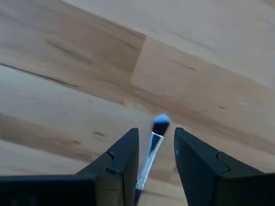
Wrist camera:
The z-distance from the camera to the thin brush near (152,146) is 13 cm.
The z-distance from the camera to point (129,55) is 11 cm.
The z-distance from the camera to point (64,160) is 12 cm.
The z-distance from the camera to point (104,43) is 11 cm.
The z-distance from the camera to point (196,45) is 11 cm.
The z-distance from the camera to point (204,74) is 12 cm.
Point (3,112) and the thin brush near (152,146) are 10 cm apart.
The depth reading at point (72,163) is 12 cm.
